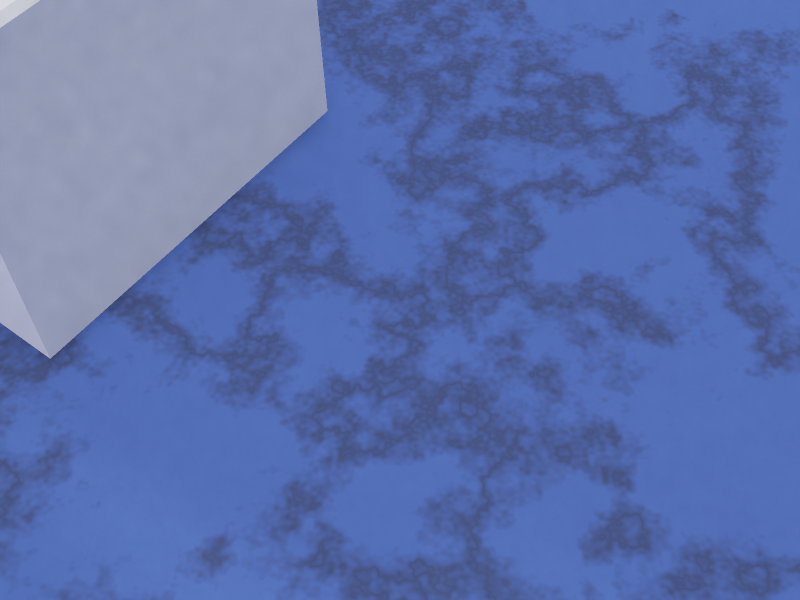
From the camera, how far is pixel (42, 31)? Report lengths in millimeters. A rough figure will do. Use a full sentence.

Relative to the camera, pixel (42, 31) sits at a depth of 254 mm.

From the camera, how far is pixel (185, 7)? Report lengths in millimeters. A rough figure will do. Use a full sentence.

Relative to the camera, pixel (185, 7) sits at a depth of 289 mm.

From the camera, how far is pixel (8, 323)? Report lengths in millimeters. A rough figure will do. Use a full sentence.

Relative to the camera, pixel (8, 323) sits at a depth of 317 mm.

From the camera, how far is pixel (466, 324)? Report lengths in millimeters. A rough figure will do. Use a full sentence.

Relative to the camera, pixel (466, 324) sits at a depth of 321 mm.

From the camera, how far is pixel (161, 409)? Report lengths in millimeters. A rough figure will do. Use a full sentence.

Relative to the camera, pixel (161, 409) sits at a depth of 306 mm.

